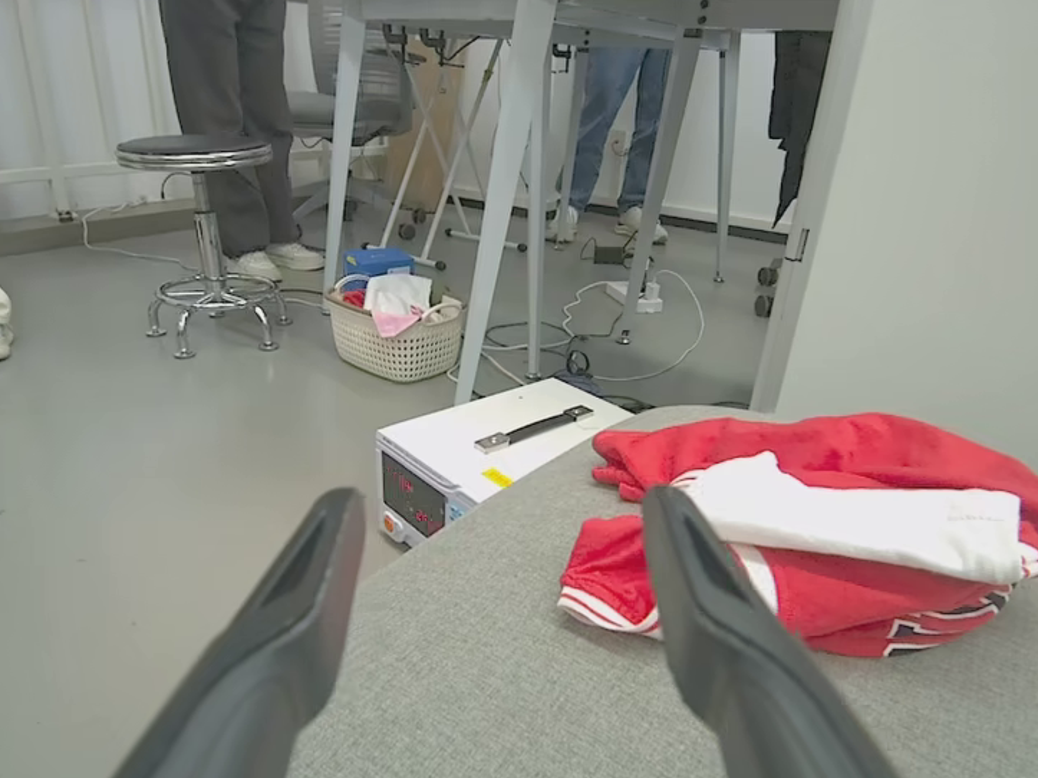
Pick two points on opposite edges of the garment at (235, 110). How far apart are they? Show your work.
Real size ≈ 32.3 cm
Edges: (179, 114), (289, 108)
Size in the image = √((289 − 179)² + (114 − 108)²) = 110 px
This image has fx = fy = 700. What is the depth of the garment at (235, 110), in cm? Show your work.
Distance from the camera = focal length × real size ÷ size in the image = 700 × 32.3 ÷ 110 = 205.5 cm
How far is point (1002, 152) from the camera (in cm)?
59.1
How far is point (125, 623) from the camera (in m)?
0.90
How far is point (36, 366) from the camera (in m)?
1.66
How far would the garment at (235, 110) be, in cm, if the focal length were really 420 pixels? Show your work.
Distance from the camera = focal length × real size ÷ size in the image = 420 × 32.3 ÷ 110 = 123.3 cm
